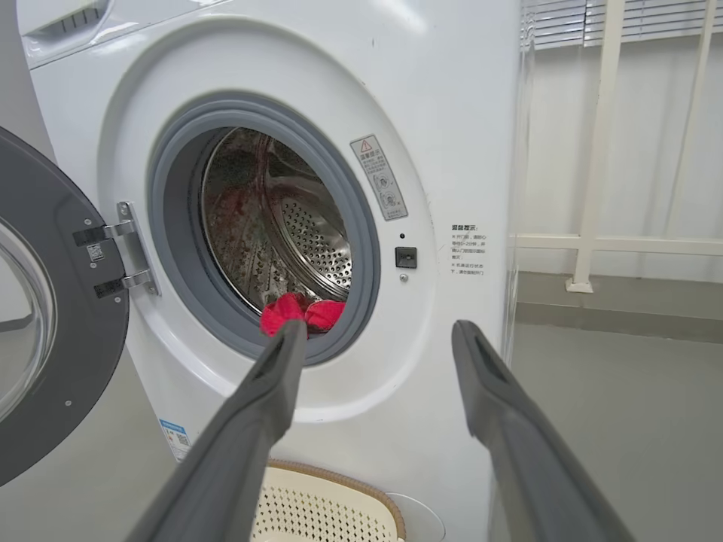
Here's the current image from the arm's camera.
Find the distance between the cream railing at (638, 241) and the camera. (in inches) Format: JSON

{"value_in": 44.0}

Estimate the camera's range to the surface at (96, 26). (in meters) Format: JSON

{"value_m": 0.431}

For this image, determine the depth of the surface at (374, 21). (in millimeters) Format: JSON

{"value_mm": 309}

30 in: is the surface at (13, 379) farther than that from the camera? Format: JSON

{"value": false}

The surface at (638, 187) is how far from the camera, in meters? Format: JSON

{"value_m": 1.164}

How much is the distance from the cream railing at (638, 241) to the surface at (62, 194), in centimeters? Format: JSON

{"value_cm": 138.4}

